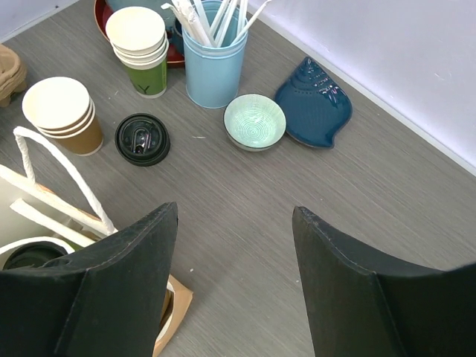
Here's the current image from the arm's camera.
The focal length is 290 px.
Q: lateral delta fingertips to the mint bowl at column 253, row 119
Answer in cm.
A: From here, 3 cm right.
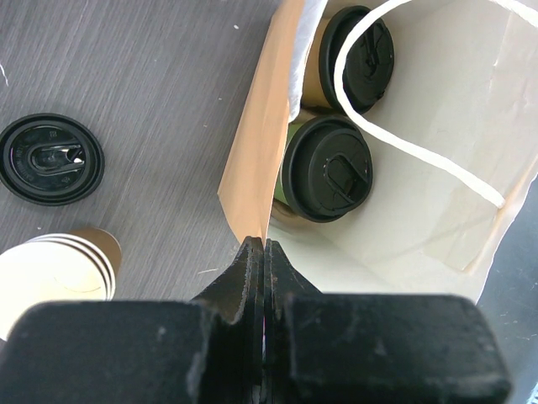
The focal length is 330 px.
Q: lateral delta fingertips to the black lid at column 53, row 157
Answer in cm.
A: From here, 20 cm left.
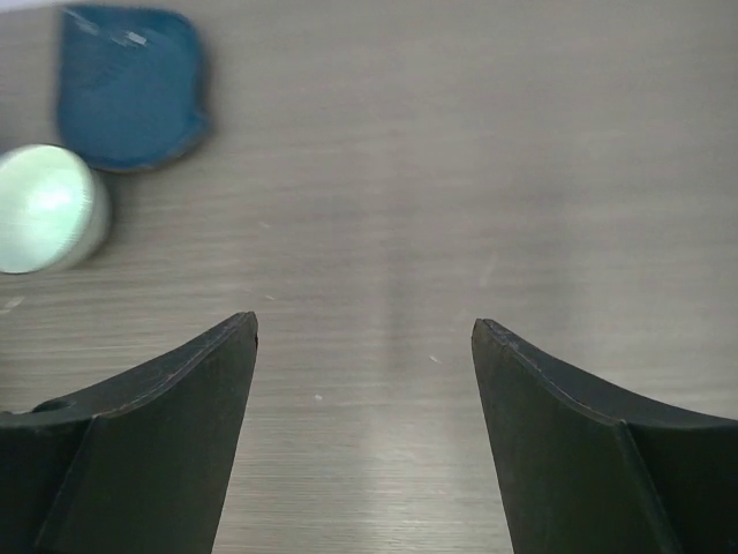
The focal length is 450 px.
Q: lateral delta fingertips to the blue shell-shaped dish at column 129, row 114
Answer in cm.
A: From here, 22 cm left.
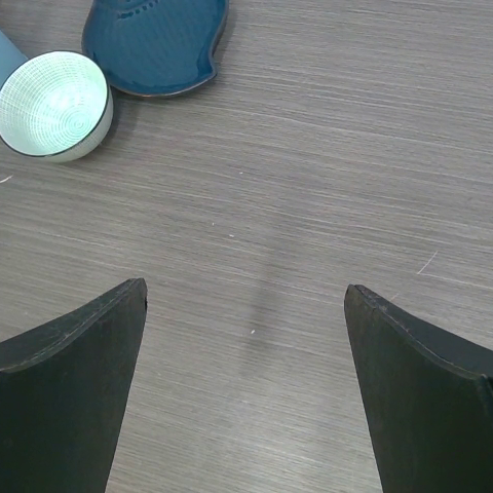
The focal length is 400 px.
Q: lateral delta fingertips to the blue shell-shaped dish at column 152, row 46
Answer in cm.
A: From here, 10 cm left.
